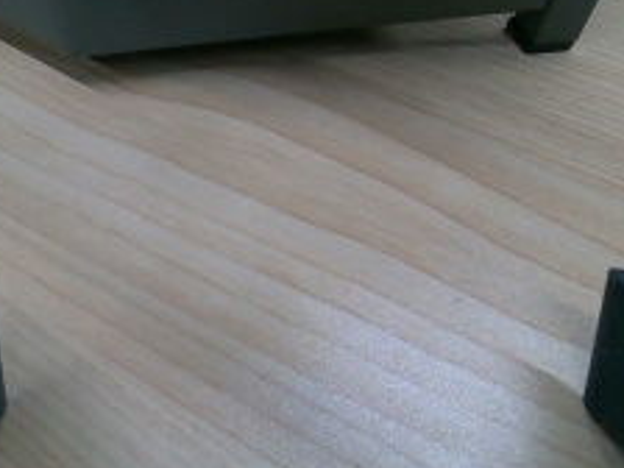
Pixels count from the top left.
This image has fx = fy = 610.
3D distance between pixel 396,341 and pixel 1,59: 13cm
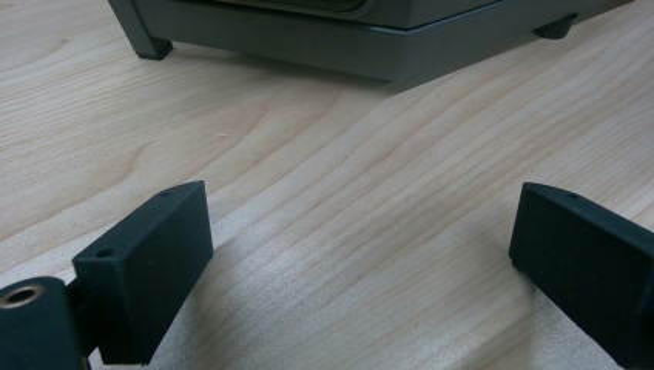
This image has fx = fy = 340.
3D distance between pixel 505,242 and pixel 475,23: 11cm
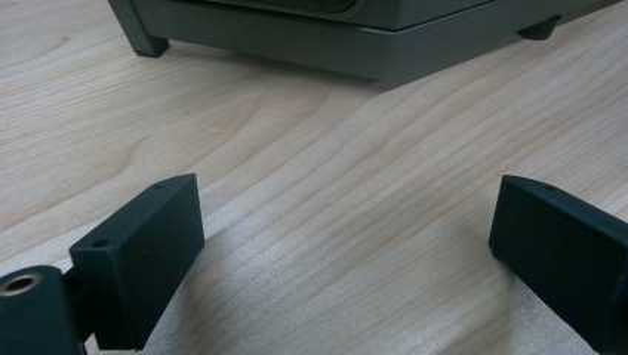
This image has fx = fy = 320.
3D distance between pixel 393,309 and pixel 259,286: 5cm
